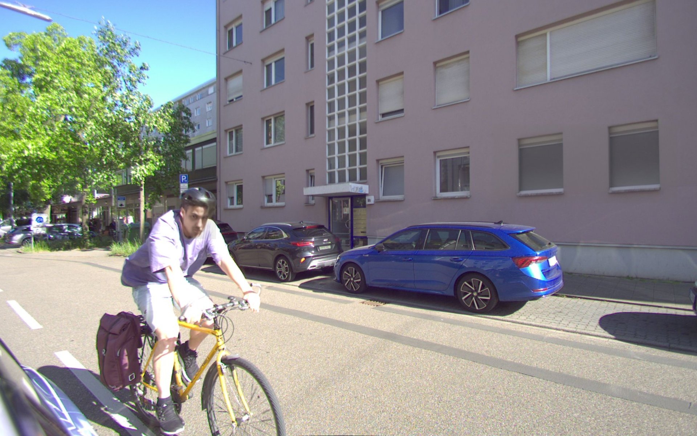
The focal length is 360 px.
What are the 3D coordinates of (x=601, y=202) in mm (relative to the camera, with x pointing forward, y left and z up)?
(8455, -6027, 311)

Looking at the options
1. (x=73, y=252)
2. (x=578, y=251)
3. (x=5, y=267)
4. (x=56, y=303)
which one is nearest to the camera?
(x=56, y=303)

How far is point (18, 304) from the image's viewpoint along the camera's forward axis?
22.5 feet

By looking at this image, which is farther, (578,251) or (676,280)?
(578,251)

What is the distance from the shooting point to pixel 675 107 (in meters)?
7.60

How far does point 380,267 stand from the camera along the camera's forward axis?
7.19 meters

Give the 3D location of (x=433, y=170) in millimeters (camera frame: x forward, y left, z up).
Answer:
(11323, -2836, 1390)

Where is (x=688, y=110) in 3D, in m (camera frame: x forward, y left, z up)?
(7.46, -7.12, 2.12)

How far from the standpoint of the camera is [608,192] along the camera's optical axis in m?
8.34

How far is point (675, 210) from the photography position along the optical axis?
7.59m

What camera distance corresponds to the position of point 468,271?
238 inches

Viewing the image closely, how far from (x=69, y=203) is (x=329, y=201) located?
41.5 m

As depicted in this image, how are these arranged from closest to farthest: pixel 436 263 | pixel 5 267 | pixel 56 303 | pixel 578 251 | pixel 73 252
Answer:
pixel 436 263, pixel 56 303, pixel 578 251, pixel 5 267, pixel 73 252

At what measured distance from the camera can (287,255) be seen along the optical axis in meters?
9.22

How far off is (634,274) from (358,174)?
847cm

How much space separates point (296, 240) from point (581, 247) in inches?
275

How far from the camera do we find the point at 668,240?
7643mm

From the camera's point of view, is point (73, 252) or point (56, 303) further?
point (73, 252)

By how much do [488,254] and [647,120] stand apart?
5.52m

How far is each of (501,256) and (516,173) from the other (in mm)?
4774

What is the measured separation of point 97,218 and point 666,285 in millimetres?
49133

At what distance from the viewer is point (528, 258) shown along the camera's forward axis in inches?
218

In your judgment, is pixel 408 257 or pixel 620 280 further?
pixel 620 280
